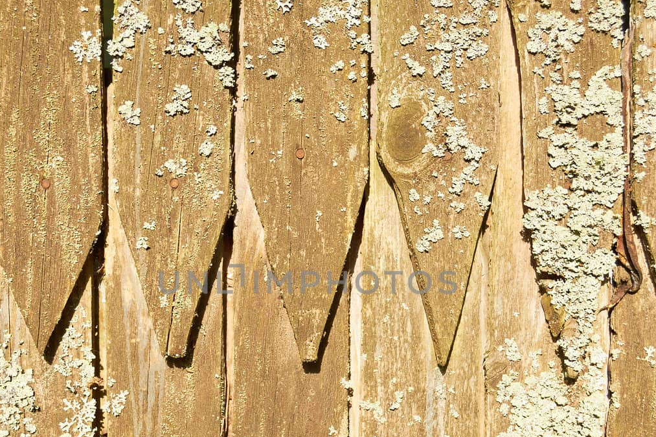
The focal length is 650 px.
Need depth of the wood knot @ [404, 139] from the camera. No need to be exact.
Its depth is about 46 cm.
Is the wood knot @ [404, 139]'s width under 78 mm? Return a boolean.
true
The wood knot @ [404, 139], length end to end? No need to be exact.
Estimated 5 cm.
